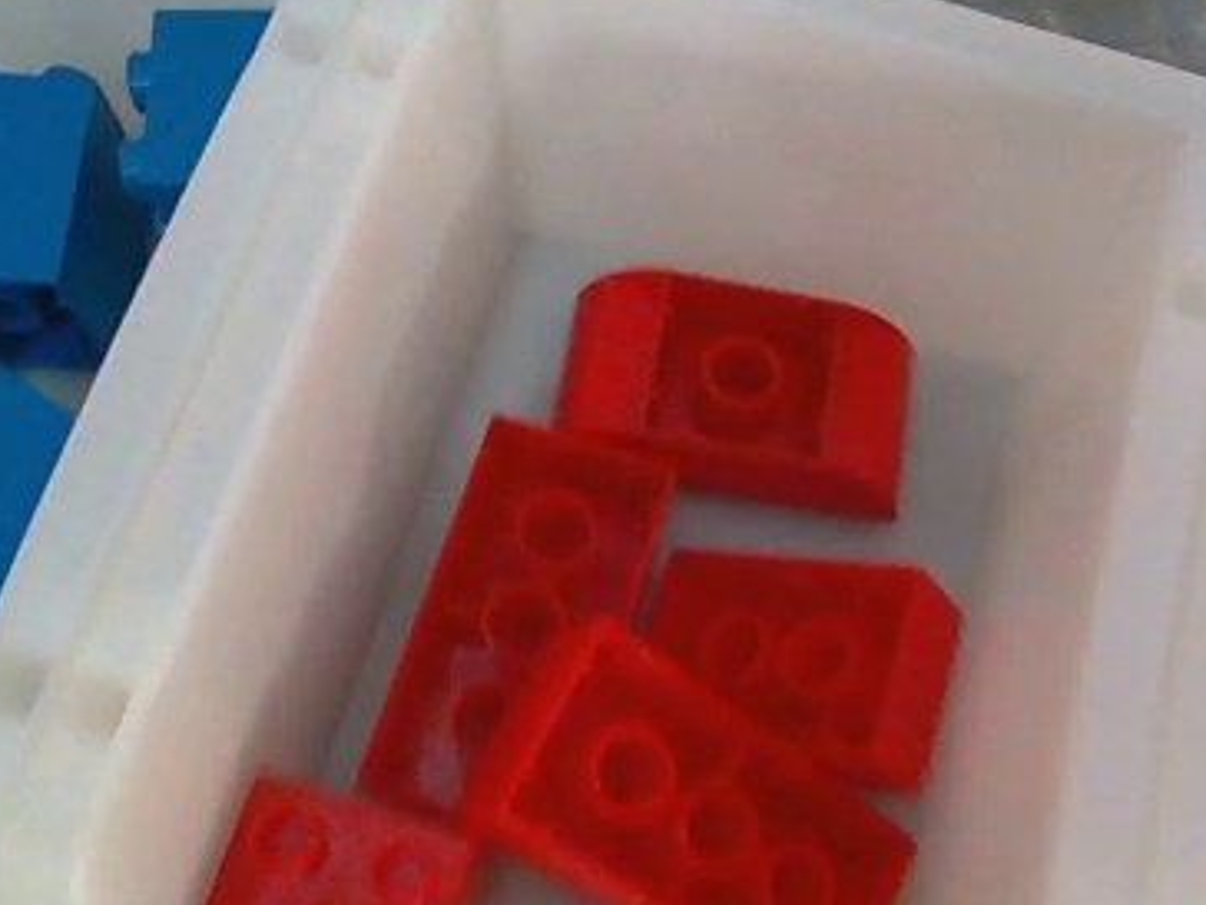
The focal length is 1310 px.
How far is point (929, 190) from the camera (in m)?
0.199
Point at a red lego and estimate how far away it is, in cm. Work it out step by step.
Pixel: (776, 392)
Opposite edges: (570, 358), (906, 421)
Apparent size = sqrt((906 - 570)^2 + (421 - 358)^2) = 342 px
Actual size: about 5.8 cm
Distance from the camera = focal length * actual size / apparent size = 1310 * 5.8 / 342 = 22.2 cm
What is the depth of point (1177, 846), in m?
0.147
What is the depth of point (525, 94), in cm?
20.2
